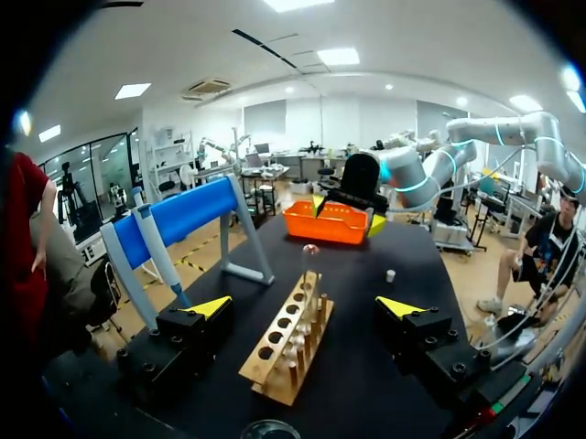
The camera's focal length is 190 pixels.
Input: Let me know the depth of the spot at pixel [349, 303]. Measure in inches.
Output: 16.1 in
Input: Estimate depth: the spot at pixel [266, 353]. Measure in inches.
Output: 11.6 in
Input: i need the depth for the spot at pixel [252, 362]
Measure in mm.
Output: 205 mm
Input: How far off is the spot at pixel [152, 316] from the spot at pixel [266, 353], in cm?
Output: 20.5 cm
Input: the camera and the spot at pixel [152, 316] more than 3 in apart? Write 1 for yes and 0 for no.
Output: 1
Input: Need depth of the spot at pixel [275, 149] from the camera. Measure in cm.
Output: 553.8 cm
